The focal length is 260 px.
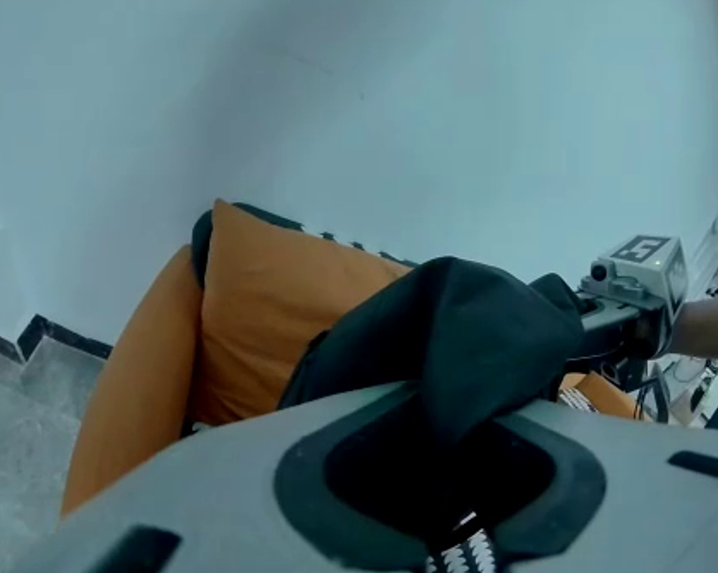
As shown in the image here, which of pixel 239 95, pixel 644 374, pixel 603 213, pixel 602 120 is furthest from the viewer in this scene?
pixel 603 213

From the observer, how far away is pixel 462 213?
0.547m

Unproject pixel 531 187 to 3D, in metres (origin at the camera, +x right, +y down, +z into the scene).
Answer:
(0.431, -0.251, 0.531)

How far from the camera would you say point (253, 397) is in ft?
1.320

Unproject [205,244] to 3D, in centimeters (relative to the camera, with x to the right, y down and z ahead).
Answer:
(-26.3, -6.5, 43.0)

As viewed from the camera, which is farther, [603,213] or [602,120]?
[603,213]

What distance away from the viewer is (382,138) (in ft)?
1.431

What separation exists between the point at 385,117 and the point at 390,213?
19.3 centimetres

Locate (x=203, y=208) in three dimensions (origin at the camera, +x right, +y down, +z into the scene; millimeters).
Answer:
(-303, -140, 475)

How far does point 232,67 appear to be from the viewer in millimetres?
340

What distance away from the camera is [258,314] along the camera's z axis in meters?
0.379

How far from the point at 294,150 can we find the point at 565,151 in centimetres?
66.3

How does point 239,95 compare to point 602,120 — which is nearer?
point 239,95

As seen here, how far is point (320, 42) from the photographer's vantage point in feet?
1.079

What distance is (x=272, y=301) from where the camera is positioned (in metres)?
0.379

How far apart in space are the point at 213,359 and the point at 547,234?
0.858 m

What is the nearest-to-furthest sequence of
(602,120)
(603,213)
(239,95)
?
(239,95) < (602,120) < (603,213)

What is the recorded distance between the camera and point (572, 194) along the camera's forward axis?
1.841 feet

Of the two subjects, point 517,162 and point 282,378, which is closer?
point 282,378

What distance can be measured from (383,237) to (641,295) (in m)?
0.473

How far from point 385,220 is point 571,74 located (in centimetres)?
58.8

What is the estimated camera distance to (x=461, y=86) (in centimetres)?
38.3

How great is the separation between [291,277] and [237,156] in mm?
248
